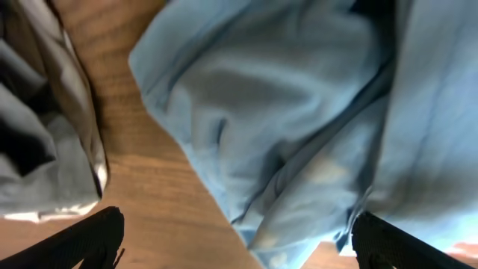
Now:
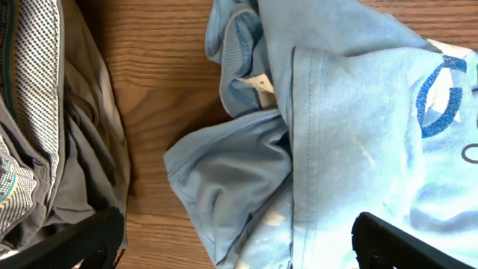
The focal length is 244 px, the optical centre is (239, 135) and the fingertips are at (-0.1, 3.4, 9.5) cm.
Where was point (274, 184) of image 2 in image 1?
[332, 106]
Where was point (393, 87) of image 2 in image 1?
out of view
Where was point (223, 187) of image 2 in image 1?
[231, 114]
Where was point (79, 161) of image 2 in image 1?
out of view
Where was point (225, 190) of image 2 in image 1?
[234, 121]
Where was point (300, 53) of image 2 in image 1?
out of view
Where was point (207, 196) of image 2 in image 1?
[205, 130]
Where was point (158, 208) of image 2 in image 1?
[145, 147]
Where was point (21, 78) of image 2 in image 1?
out of view
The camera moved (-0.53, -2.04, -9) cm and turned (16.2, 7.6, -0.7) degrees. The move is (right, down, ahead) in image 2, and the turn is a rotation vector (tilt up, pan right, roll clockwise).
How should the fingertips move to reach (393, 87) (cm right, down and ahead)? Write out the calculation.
Match in image 1: out of view, so can't triangulate
Depth by eye: about 15.9 cm
Right of the camera: about 10.2 cm
Down from the camera: about -3.2 cm
Offset = (right, down, depth) - fingertips = (10.2, -3.2, 15.9) - (-0.1, 3.4, 9.5) = (10.3, -6.6, 6.4) cm
Would the fingertips close on that exact spot? no
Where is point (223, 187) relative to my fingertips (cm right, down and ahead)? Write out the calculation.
Match in image 1: (231, 114)
Lens distortion: small
With the camera's turn undone = (231, 114) rotated by (-16.2, -7.6, 0.7) degrees = (197, 184)
Shift in x = 197 - 223 = -26 px
Pixels from centre = 197 - 239 = -42 px
Depth = (focal length * move right - pixels from centre * move ahead) / shift = (244 * (-0.53) - (-42) * (-9)) / (-26) = (-129.32 - 378) / (-26) = -507.32 / (-26) = 19.5 cm
Right of the camera = (x - centre x) * depth / focal length = (223 - 239) * 19.5 / 244 = -1.3 cm
Down from the camera = (y - centre y) * depth / focal length = (187 - 135) * 19.5 / 244 = 4.2 cm
Offset = (right, down, depth) - fingertips = (-1.3, 4.2, 19.5) - (-0.1, 3.4, 9.5) = (-1.2, 0.8, 10.0) cm
Would the fingertips close on that exact spot? no
